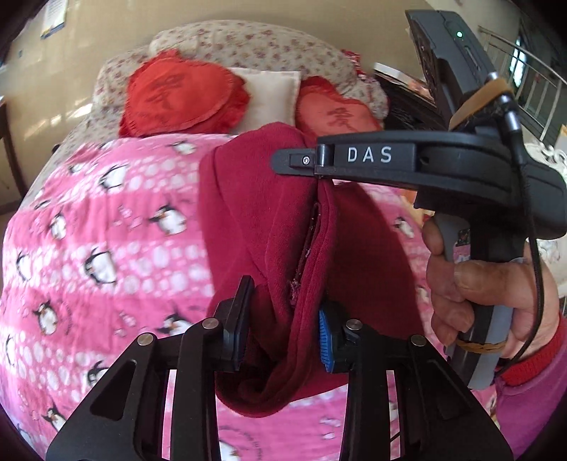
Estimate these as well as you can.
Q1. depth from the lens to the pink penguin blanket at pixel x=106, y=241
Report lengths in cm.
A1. About 20.3cm

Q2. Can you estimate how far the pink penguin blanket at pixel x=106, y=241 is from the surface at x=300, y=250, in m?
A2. About 0.242m

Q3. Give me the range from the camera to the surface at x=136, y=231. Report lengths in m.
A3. About 0.221m

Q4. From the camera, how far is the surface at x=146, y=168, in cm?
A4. About 25.6cm

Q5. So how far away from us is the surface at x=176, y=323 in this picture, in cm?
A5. About 20.3cm

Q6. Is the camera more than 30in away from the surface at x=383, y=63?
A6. Yes

